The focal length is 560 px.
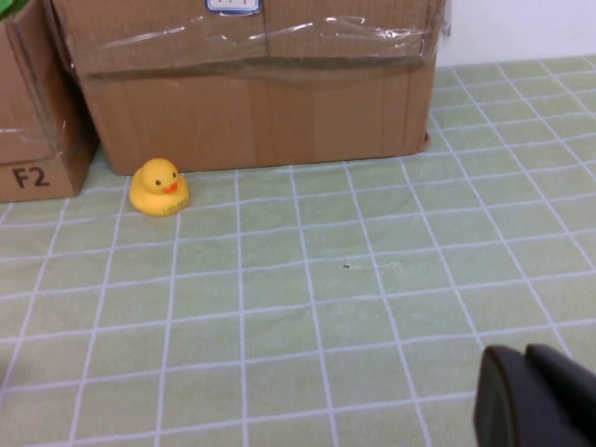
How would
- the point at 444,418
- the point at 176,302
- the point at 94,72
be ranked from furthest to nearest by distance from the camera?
the point at 94,72
the point at 176,302
the point at 444,418

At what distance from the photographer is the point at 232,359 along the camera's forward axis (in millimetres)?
348

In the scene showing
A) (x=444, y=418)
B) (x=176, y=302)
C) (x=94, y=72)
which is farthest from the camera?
(x=94, y=72)

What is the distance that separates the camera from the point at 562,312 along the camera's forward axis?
0.362 meters

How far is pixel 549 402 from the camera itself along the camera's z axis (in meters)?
0.091

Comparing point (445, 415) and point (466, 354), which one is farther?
point (466, 354)

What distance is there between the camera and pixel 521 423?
8.6cm

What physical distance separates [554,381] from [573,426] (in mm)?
14

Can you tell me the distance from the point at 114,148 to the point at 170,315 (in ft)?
0.581

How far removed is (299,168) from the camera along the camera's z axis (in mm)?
499

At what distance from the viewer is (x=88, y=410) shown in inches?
12.86

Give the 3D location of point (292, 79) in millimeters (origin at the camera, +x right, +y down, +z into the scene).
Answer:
(-3, -123, 442)

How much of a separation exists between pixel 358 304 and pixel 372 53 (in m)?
0.190

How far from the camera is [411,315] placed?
14.42 inches

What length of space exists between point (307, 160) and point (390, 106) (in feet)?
0.280

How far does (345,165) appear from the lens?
1.639 feet

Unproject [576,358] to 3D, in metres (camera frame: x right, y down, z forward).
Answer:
(0.165, 0.072, 0.336)

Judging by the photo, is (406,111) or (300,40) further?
(406,111)

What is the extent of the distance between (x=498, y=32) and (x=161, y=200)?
0.412 m

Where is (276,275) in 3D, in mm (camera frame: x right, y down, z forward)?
(-14, 28, 401)

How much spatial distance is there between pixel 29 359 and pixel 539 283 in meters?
0.334

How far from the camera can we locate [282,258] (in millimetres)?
413
